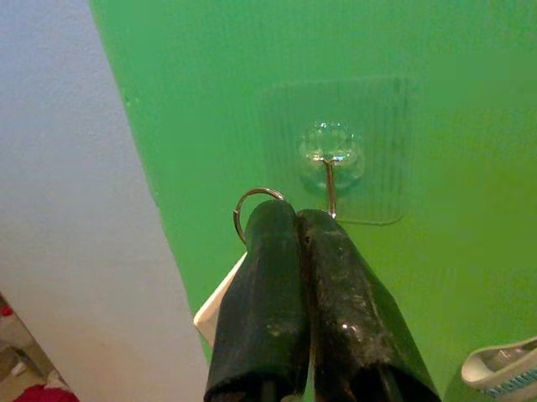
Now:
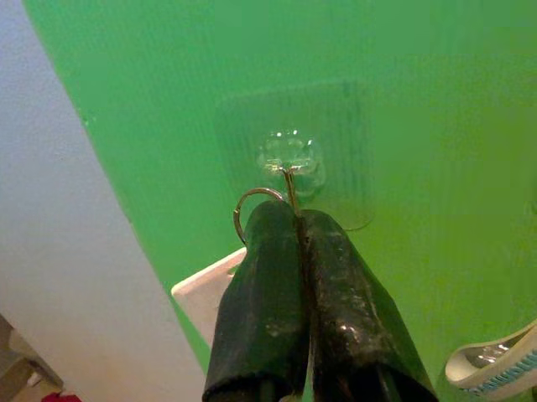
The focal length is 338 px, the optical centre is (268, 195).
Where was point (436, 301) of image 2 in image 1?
[460, 302]
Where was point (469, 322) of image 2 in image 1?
[491, 325]
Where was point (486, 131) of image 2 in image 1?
[530, 133]
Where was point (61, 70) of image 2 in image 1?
[112, 50]
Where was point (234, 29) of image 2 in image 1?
[293, 20]
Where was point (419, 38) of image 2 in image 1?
[473, 39]
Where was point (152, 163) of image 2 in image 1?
[189, 147]
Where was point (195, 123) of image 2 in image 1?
[239, 109]
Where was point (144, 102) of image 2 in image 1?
[191, 86]
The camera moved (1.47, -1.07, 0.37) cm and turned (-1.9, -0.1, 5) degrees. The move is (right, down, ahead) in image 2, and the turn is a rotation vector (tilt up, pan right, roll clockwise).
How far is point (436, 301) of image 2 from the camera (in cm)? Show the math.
Match in image 1: (460, 302)
Lens distortion: small
With the camera's turn undone = (460, 302) rotated by (1.9, 0.1, -5) degrees = (467, 273)
Disparity in x = 467 − 436 = 31 px
Pixels from centre = 467 − 268 = 199 px
Depth = (focal length × move right − pixels from centre × move ahead) ÷ disparity = (338 × 1.47 − 199 × 0.37) ÷ 31 = (496.86 − 73.63) ÷ 31 = 423.23 ÷ 31 = 13.7 cm
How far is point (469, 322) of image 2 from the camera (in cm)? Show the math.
Match in image 1: (491, 325)
Lens distortion: small
With the camera's turn undone = (491, 325) rotated by (1.9, 0.1, -5) degrees = (499, 293)
Disparity in x = 499 − 469 = 30 px
Pixels from centre = 499 − 268 = 231 px
Depth = (focal length × move right − pixels from centre × move ahead) ÷ disparity = (338 × 1.47 − 231 × 0.37) ÷ 30 = (496.86 − 85.47) ÷ 30 = 411.39 ÷ 30 = 13.7 cm
